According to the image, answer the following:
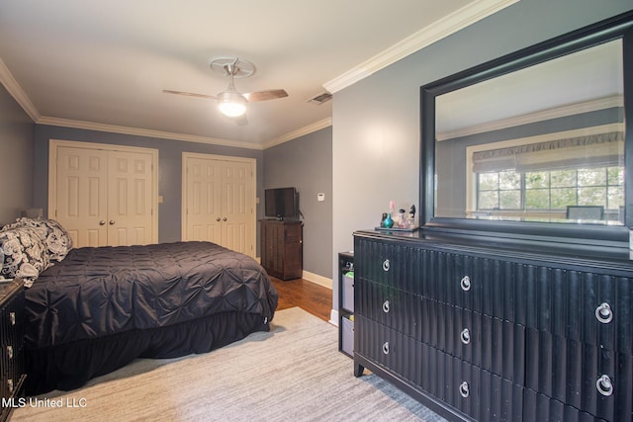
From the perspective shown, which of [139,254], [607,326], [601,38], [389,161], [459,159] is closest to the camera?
[607,326]

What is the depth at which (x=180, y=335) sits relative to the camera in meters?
2.46

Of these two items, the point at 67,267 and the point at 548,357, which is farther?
the point at 67,267

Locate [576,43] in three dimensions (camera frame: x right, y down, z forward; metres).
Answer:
(1.27, -0.82, 1.47)

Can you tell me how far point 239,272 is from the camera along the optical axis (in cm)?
270

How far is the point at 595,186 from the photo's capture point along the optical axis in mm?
1417

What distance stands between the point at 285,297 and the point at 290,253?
104cm

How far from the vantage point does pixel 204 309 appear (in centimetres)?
248

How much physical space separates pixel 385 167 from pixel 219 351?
2104 mm

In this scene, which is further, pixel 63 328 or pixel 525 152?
pixel 63 328

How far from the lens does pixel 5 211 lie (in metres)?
2.98

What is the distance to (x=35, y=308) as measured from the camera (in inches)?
76.2

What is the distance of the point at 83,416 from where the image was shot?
1.78 metres

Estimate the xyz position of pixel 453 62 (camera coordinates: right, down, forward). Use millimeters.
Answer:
(929, -1006, 2039)

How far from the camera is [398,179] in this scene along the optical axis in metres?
2.41

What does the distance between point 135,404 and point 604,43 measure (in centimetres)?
322

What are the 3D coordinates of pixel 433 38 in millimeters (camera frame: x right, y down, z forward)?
(828, -1223, 2125)

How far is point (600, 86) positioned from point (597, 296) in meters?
1.02

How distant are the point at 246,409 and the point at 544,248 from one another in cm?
184

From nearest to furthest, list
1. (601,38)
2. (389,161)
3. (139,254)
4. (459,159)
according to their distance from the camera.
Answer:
(601,38) < (459,159) < (389,161) < (139,254)

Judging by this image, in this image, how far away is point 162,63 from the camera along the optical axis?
2582 mm

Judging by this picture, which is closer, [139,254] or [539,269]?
[539,269]

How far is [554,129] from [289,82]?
223cm
